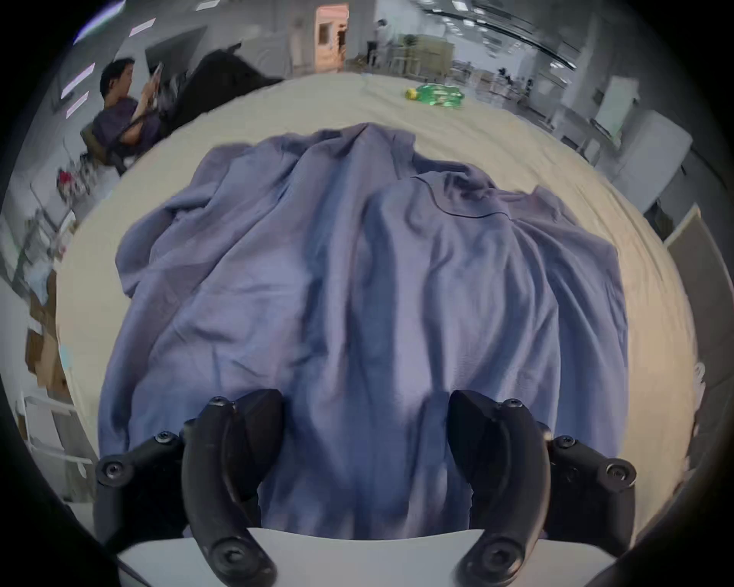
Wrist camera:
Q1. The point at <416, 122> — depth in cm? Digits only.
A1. 21.1

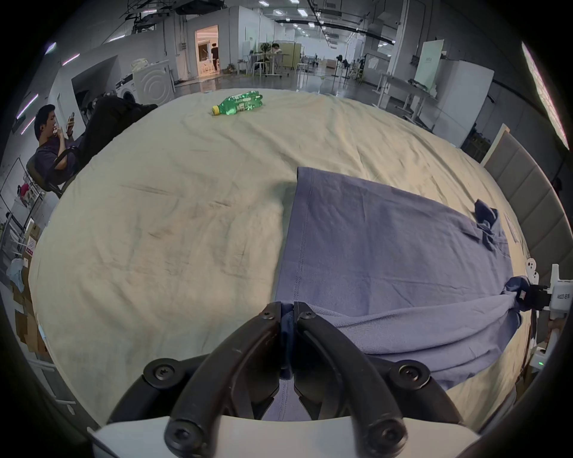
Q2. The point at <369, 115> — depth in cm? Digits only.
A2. 49.6

